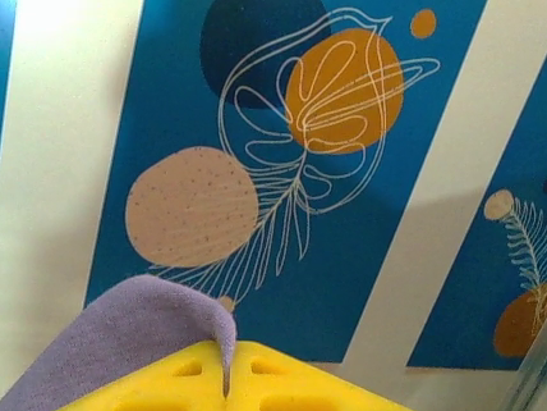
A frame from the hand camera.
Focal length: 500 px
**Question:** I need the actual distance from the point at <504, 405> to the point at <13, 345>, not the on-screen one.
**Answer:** 34.4 inches.

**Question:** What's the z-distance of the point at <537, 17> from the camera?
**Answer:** 26.7 inches.

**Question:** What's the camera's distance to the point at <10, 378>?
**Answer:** 25.5 inches.

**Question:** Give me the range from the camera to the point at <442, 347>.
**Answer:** 35.0 inches.

